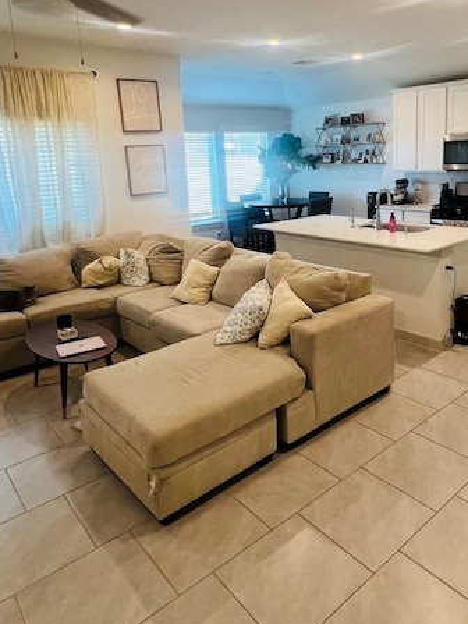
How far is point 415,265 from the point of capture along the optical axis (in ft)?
11.8

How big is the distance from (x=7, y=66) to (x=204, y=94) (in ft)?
10.1

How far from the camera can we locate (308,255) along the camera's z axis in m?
4.65

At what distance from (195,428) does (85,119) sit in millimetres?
3744

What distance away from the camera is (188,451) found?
88.4 inches

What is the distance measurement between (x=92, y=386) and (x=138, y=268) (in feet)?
6.84

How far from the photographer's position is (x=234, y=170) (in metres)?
7.45

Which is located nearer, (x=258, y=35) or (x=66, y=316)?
(x=66, y=316)

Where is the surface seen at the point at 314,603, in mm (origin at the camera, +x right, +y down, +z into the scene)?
(315, 1044, 1860)

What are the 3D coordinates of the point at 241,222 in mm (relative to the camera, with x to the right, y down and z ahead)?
(161, -1509, 7451)

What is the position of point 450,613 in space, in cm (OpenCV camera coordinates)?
(79, 106, 174)

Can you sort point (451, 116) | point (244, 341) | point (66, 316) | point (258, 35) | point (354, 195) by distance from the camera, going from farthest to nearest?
point (354, 195) → point (451, 116) → point (258, 35) → point (66, 316) → point (244, 341)

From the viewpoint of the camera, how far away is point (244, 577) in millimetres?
2007

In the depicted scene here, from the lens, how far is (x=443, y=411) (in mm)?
2878

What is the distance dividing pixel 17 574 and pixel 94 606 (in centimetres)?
40

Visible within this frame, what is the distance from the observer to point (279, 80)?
676cm

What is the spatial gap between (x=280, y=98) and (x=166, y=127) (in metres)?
2.96

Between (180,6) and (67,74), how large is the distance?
172 cm

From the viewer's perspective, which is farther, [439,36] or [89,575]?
[439,36]

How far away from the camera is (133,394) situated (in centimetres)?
246

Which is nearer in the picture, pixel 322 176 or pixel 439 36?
pixel 439 36

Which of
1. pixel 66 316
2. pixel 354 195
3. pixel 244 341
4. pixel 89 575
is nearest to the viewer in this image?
pixel 89 575

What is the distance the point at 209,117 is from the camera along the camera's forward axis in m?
6.93
